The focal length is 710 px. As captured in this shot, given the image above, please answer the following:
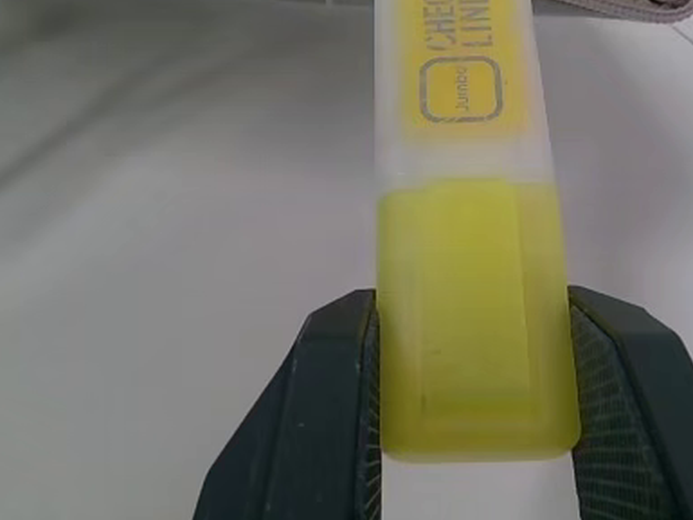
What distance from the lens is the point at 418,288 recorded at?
0.299ft

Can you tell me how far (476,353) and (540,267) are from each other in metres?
0.01

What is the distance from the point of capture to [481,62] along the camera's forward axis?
0.347ft

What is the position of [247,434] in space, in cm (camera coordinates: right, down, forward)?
(-0.9, 1.6, 6.8)

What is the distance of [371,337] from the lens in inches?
3.17

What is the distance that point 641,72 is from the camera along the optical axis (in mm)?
242

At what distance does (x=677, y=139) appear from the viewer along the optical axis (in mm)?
228

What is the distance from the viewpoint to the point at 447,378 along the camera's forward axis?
0.09 m

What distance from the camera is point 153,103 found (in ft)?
0.70

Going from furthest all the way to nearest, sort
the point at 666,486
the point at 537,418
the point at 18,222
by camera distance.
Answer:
the point at 18,222 > the point at 537,418 > the point at 666,486

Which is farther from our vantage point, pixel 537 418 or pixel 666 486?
pixel 537 418

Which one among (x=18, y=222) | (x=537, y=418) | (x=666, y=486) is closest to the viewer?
(x=666, y=486)

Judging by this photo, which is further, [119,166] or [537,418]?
[119,166]

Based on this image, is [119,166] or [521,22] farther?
[119,166]

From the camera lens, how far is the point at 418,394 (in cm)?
8.6

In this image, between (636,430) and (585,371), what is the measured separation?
0.02 meters

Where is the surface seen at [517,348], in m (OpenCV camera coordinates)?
(0.021, 0.011, 0.086)

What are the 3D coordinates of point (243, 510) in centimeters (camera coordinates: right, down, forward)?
(-0.9, 2.1, 6.2)

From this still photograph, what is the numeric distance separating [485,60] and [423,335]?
0.04 meters

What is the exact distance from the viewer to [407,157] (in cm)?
10.0

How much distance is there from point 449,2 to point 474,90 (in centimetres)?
1.8
